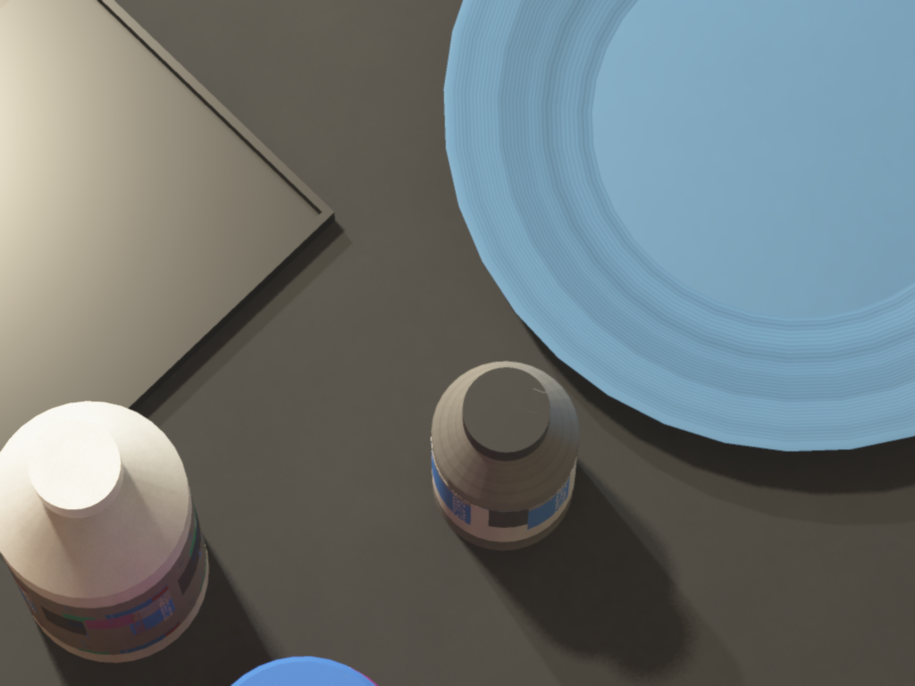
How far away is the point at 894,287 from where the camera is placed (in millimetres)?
1498

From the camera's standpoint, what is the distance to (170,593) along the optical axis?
1.401m

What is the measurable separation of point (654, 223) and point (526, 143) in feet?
0.184

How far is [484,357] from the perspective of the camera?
58.86 inches

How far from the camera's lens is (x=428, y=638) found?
4.814 ft

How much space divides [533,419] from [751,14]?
0.226 metres

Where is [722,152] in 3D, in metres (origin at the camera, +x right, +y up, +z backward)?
(0.099, 0.071, -1.512)

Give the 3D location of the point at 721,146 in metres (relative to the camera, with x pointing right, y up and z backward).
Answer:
(0.098, 0.073, -1.513)

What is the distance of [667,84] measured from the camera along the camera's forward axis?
1519mm

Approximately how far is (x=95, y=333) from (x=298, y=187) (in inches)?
3.65

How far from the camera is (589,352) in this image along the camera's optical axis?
4.839 feet

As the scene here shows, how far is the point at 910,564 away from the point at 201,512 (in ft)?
0.850

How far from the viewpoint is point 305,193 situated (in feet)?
4.925

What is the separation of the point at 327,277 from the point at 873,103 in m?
0.214

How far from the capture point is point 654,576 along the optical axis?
4.834 feet

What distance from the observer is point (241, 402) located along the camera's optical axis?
149.1 cm

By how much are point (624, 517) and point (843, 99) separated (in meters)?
0.180

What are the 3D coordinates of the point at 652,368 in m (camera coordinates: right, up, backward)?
(0.071, -0.009, -1.477)
